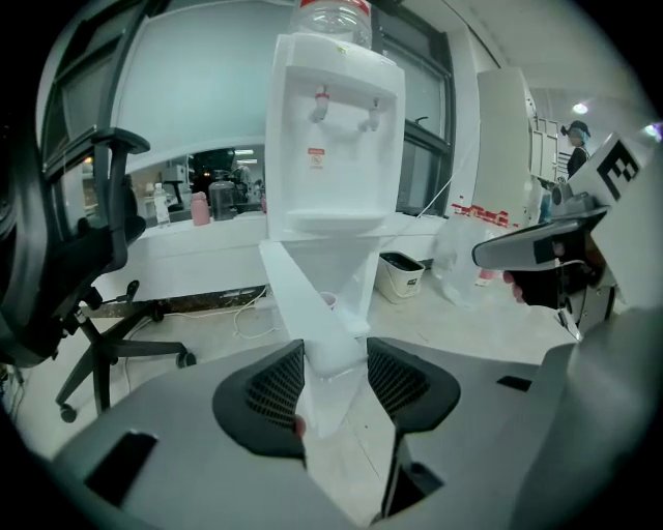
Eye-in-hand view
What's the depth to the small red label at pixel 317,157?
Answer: approx. 27.8 cm
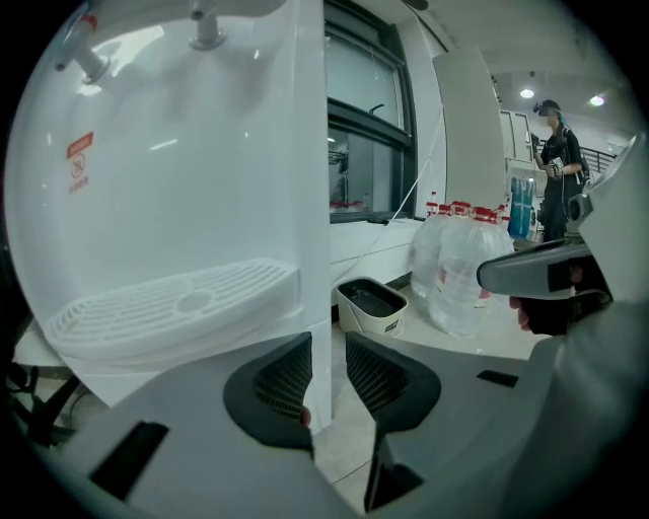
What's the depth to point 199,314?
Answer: approx. 6.3 cm
